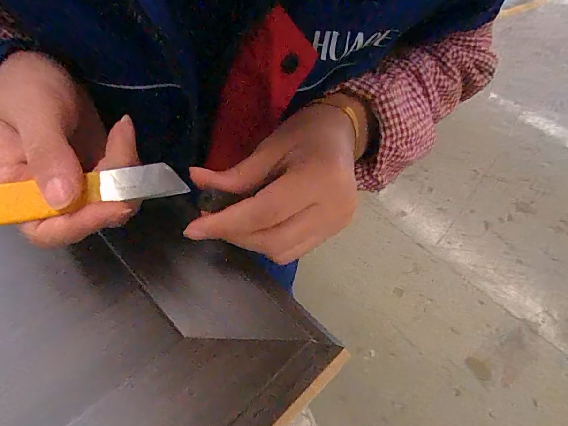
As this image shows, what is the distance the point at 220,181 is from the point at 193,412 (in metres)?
0.114

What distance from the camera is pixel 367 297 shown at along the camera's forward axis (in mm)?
1380

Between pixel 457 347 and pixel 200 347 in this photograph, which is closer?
pixel 200 347

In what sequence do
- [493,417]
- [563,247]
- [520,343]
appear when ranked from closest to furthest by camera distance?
[493,417] → [520,343] → [563,247]

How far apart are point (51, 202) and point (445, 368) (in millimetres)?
1366

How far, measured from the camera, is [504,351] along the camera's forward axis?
4.320ft

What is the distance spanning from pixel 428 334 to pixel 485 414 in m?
0.272

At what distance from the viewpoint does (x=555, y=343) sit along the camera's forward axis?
4.563 ft

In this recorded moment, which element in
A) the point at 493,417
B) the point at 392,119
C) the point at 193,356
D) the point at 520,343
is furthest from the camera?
the point at 520,343

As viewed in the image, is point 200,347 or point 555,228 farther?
point 555,228

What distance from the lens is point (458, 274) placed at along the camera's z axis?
1.541 meters

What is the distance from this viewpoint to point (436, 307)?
4.553 feet

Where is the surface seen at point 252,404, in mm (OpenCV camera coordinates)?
(-15, 90, 170)

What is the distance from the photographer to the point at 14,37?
0.658 feet

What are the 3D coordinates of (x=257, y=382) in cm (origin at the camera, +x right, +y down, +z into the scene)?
(-1.3, 8.3, 17.8)

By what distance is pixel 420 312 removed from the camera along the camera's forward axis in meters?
1.351

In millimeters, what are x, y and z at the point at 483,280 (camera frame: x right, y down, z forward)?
(824, 281, 1558)

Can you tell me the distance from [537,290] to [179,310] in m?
1.773

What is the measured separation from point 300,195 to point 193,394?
0.110 meters

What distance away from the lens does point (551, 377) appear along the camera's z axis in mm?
1289

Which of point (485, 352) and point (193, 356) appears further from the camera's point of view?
point (485, 352)

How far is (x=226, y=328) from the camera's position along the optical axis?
0.196 meters

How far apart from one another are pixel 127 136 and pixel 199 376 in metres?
0.127
